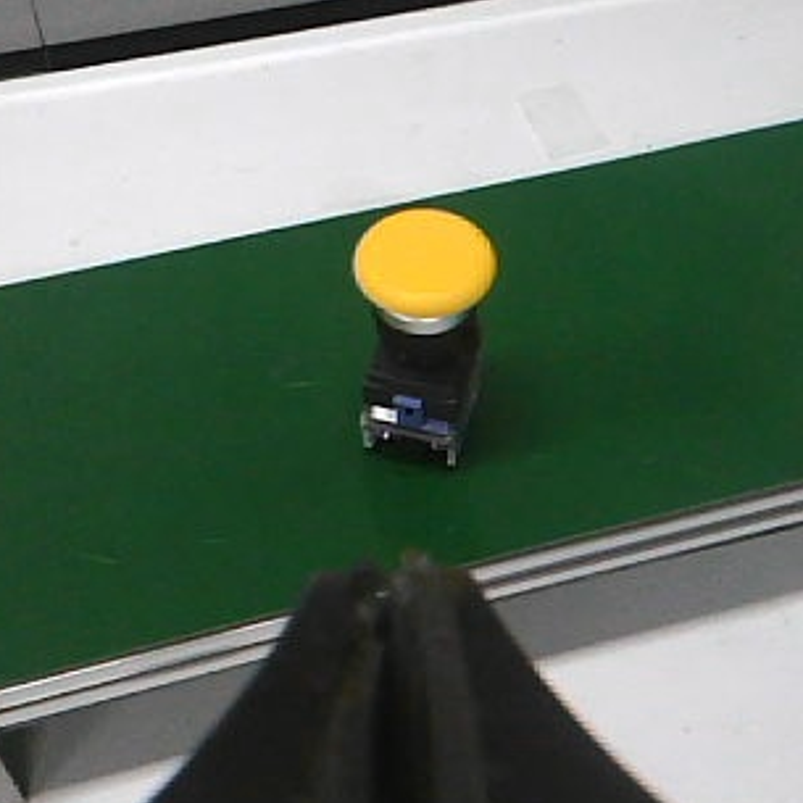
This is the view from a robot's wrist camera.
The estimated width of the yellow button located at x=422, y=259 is 3.8 cm.
